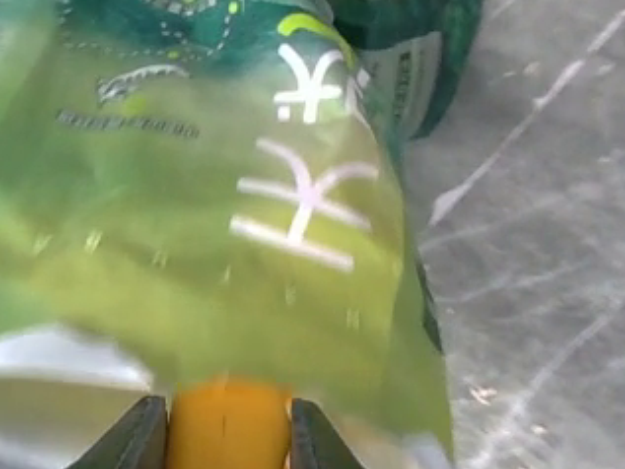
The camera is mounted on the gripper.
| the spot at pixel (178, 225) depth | 6.9 inches |
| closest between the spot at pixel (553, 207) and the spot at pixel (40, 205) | The spot at pixel (40, 205) |
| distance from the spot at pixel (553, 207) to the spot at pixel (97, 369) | 8.4 inches |
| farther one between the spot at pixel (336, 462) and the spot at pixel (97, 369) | The spot at pixel (97, 369) |
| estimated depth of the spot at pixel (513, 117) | 11.9 inches |
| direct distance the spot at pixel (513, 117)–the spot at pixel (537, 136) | 0.5 inches |
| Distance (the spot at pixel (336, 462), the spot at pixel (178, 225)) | 3.4 inches |
